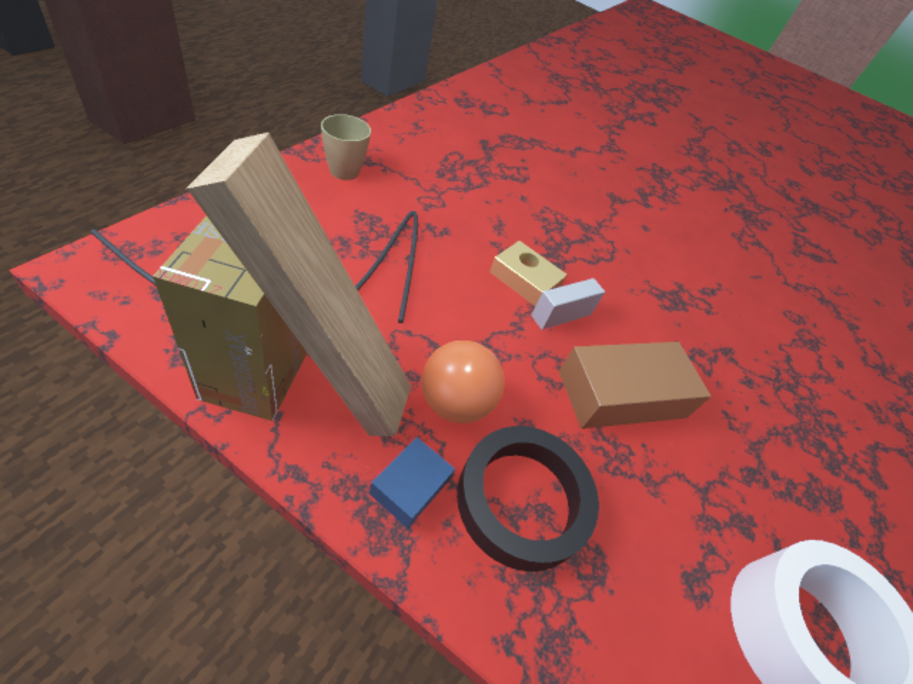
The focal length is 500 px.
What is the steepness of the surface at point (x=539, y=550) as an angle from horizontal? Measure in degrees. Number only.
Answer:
0
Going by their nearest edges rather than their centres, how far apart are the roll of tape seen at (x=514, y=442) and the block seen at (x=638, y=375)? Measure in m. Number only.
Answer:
0.040
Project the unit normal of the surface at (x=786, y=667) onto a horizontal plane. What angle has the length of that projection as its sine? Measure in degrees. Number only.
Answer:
90
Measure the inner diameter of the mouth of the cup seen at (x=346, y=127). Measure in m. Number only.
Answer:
0.051
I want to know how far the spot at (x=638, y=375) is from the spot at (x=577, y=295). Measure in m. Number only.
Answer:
0.102
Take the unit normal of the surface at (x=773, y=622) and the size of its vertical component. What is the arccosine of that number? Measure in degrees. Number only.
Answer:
89
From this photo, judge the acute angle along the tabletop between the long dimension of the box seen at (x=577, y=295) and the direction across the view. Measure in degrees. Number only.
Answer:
28
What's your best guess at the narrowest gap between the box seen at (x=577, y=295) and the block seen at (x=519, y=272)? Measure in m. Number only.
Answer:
0.007
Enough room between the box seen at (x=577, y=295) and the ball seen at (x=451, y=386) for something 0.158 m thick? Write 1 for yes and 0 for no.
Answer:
0
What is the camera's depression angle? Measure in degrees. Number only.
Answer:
50
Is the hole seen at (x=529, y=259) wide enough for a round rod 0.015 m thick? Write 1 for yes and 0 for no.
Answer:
1
